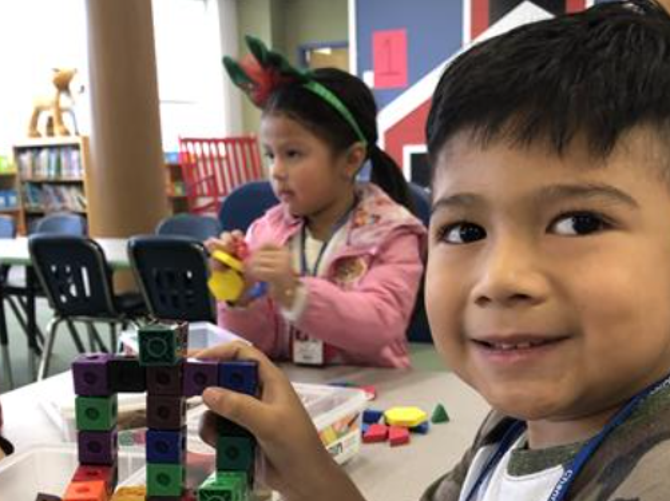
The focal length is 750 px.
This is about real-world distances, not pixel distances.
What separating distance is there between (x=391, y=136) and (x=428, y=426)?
3602mm

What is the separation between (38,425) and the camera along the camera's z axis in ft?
3.53

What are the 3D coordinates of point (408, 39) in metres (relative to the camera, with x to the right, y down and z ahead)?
(0.42, -1.22, 4.36)

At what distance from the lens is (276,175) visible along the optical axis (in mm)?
1473

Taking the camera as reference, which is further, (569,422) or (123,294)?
(123,294)

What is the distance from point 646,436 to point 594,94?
0.69 ft

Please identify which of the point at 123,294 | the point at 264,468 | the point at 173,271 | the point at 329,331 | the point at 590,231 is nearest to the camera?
the point at 590,231

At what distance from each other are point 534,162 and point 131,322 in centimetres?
265

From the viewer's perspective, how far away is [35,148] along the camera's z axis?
21.0ft

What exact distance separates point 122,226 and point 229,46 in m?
4.63

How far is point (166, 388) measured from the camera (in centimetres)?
50

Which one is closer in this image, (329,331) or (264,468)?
(264,468)

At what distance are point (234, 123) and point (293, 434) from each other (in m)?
8.12

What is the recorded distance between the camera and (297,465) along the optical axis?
24.9 inches

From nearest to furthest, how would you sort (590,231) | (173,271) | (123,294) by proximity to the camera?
1. (590,231)
2. (173,271)
3. (123,294)

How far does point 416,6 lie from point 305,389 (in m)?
3.70

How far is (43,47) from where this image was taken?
656cm

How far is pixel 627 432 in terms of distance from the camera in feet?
1.53

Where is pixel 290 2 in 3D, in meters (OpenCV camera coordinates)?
(-0.50, -2.82, 8.53)

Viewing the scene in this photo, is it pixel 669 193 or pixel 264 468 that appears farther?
pixel 264 468

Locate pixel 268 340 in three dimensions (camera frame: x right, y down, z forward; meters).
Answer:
(-0.13, 0.17, 1.46)

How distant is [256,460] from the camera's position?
0.58 m

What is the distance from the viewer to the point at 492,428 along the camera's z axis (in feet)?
2.14
